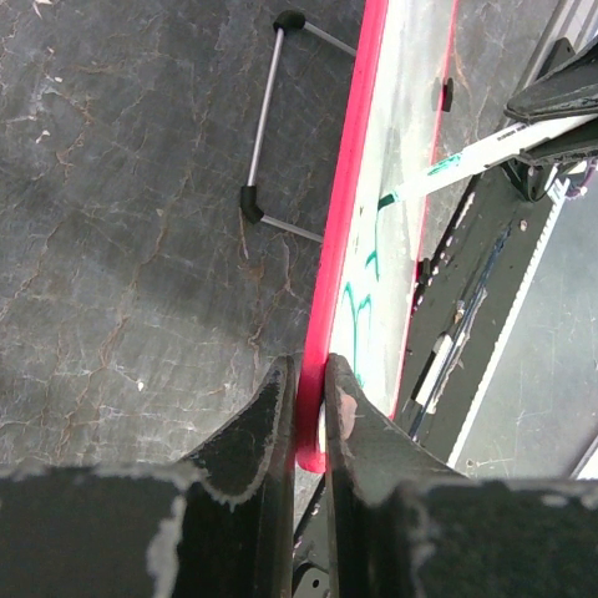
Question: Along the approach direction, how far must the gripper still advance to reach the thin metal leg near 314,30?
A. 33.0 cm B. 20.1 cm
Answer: A.

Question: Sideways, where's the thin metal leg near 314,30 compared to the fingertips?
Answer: right: 0.2 cm

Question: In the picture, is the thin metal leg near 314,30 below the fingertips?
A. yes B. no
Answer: B.

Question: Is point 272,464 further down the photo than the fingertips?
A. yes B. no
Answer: A.

